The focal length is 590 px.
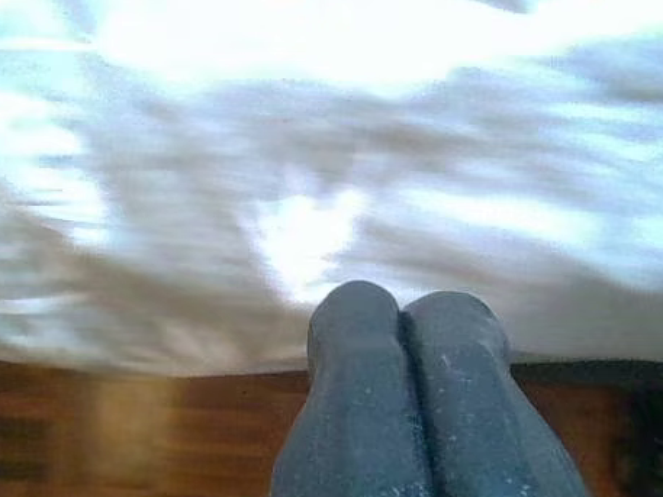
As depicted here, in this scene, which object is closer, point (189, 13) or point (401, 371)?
point (401, 371)

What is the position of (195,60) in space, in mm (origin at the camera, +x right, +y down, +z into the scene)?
(-45, -63, 201)

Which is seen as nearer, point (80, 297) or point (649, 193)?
point (649, 193)

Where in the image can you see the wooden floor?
(63,490)

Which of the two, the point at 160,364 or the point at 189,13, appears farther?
the point at 160,364

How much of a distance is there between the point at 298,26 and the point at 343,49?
17 mm

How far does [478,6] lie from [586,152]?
0.195 feet

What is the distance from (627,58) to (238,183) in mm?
134

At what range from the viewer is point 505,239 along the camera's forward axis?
19.6cm

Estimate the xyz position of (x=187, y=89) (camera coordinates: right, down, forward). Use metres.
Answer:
(-0.048, -0.053, 0.201)

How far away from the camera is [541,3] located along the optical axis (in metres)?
0.19

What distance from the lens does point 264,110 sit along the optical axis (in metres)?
0.20

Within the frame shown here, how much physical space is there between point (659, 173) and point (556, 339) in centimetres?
6.6

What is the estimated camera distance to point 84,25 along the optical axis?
0.21m

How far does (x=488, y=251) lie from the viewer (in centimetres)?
19.7

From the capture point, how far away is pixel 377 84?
19.5cm

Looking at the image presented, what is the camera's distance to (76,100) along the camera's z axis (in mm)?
207

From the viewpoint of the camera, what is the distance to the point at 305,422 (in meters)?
0.07
